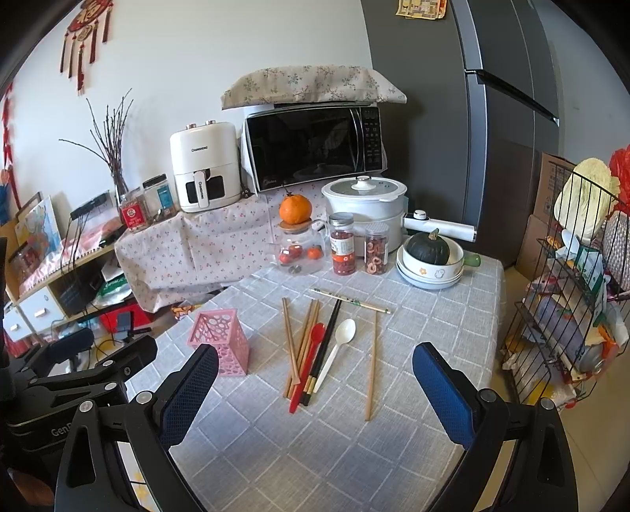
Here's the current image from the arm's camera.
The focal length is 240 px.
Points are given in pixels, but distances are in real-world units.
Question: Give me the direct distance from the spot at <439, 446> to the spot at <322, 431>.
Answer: 17.5 centimetres.

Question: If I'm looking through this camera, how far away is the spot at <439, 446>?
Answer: 24.8 centimetres.

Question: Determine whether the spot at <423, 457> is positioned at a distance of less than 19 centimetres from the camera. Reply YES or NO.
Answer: NO.

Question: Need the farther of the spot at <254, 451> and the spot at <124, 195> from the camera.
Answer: The spot at <124, 195>.

